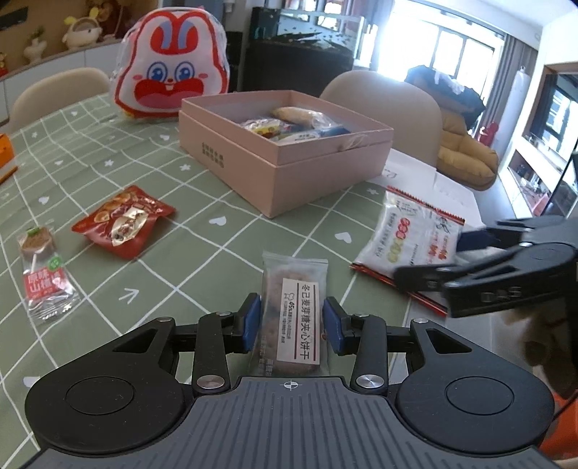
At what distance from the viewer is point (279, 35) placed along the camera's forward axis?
179.0cm

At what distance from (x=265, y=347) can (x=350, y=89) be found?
784 mm

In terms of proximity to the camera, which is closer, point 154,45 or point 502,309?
point 502,309

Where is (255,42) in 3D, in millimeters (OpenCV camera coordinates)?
(-284, -1640, 1802)

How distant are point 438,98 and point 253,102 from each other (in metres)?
2.099

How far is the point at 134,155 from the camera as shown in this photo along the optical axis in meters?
0.298

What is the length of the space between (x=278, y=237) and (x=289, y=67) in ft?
6.909

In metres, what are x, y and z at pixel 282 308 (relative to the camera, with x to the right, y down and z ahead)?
(-0.004, 0.039, 0.147)

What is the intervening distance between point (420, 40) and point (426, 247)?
435.0 centimetres

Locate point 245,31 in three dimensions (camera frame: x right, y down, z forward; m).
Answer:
(-0.381, -1.765, 1.773)

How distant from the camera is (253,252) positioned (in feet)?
0.660

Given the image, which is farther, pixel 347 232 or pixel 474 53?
pixel 474 53

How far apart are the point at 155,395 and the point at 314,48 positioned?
2.195 meters

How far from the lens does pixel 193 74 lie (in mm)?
372

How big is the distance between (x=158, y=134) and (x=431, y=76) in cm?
220.4

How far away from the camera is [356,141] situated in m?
0.261

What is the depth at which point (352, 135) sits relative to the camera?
0.821 feet

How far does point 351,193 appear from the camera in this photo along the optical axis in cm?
28.8

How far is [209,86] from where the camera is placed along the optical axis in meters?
0.401

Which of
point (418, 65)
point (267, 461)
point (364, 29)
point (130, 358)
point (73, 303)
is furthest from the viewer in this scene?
point (418, 65)

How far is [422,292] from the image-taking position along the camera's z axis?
0.179 meters

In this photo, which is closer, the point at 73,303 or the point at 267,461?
the point at 267,461

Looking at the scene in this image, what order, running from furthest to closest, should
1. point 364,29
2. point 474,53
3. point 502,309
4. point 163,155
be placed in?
point 474,53 → point 364,29 → point 163,155 → point 502,309
